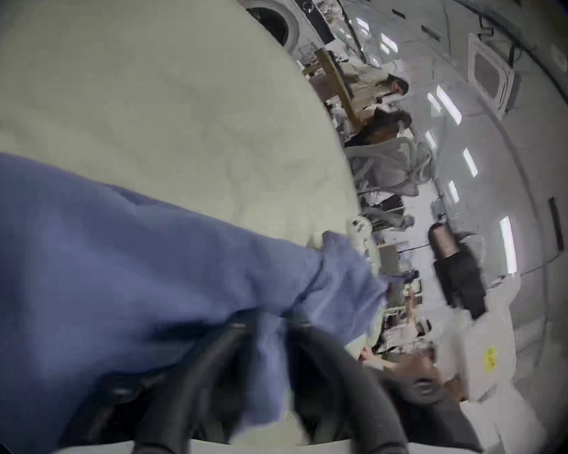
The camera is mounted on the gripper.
Question: Please determine whether the surface at (x=272, y=176) is closer to the camera than the surface at (x=232, y=114). Write 1 for yes and 0 for no.
Answer: 0

Question: Is it the surface at (x=197, y=149) or the surface at (x=301, y=102) that's farther from the camera? Answer in a sentence.
Answer: In this photo, of the surface at (x=197, y=149) and the surface at (x=301, y=102), the more distant one is the surface at (x=301, y=102).

Question: What depth would a depth sensor at the camera report for the surface at (x=391, y=218), in cm? A rough figure will do. Answer in a sentence.
Answer: From the lens, the surface at (x=391, y=218) is about 195 centimetres away.

Question: From the surface at (x=391, y=218), how far is the surface at (x=185, y=154), in cm? A rough figure will do. Answer in a sentence.
Answer: The Euclidean distance from the surface at (x=391, y=218) to the surface at (x=185, y=154) measures 223 centimetres.

Question: Give me the direct distance from the surface at (x=255, y=206) to the surface at (x=301, y=102). (in cm) A rough figure will do. Answer in a sentence.
Answer: The distance of the surface at (x=255, y=206) from the surface at (x=301, y=102) is about 40 centimetres.

